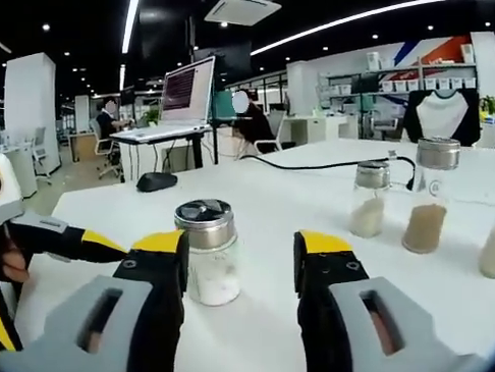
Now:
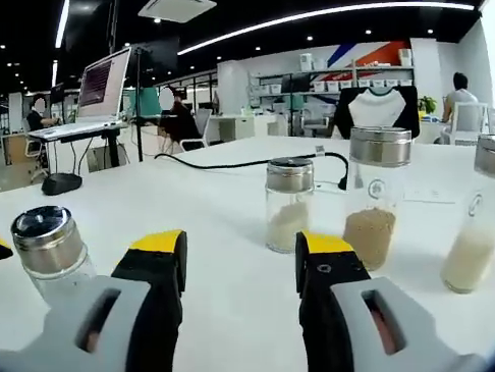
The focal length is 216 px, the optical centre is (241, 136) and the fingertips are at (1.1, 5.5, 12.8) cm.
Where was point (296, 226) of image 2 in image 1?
[375, 217]
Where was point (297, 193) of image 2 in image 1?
[377, 189]
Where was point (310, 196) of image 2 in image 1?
[385, 193]
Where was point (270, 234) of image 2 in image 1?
[352, 224]
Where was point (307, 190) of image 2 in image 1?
[384, 187]
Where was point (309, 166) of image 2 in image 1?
[386, 168]
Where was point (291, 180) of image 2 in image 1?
[373, 179]
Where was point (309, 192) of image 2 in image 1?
[385, 189]
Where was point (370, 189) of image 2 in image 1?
[430, 188]
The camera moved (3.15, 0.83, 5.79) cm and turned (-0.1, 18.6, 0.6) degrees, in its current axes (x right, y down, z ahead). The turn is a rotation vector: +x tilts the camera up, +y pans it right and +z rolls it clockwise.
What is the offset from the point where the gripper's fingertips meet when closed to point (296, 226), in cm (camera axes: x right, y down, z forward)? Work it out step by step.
In image 1: (375, 217)
Lens distortion: too large to triangulate
Estimated depth ≈ 18.2 cm
Right of the camera ≈ 5.1 cm
Down from the camera ≈ 8.4 cm
From the fingertips = (right, down, depth) - fingertips = (5.1, 8.4, 18.2) - (1.1, 5.5, 12.8) = (4.0, 2.9, 5.4) cm
Between the fingers? no
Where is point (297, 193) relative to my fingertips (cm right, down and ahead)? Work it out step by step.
In image 1: (377, 189)
Lens distortion: too large to triangulate
Estimated depth ≈ 17.8 cm
Right of the camera ≈ 4.8 cm
Down from the camera ≈ 4.9 cm
From the fingertips = (right, down, depth) - fingertips = (4.8, 4.9, 17.8) - (1.1, 5.5, 12.8) = (3.7, -0.6, 5.0) cm
Between the fingers? no
